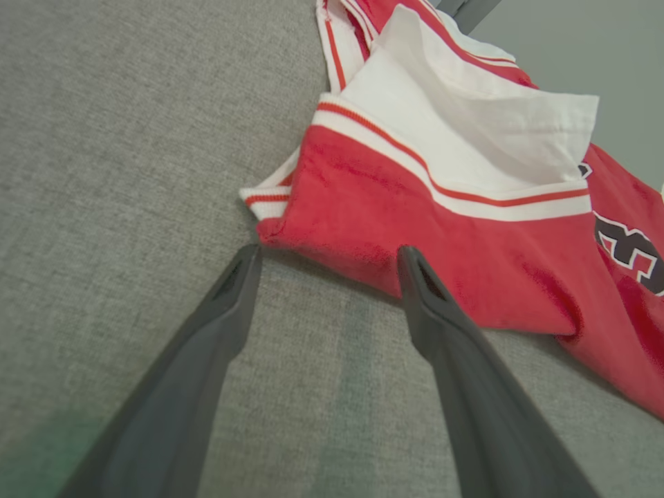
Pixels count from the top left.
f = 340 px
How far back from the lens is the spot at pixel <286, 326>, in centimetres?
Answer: 10.8 centimetres.
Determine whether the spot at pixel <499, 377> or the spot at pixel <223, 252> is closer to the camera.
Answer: The spot at pixel <499, 377>.
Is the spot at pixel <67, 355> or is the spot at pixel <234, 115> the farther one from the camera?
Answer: The spot at pixel <234, 115>.
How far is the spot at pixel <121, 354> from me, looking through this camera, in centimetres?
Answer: 8.4 centimetres.
